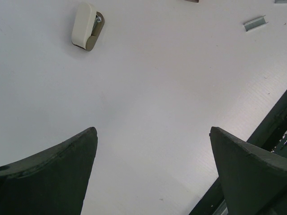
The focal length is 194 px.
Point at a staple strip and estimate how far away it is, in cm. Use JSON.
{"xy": [255, 23], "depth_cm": 31.8}
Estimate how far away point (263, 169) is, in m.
0.077
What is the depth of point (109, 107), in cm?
31.9
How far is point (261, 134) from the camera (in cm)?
32.0
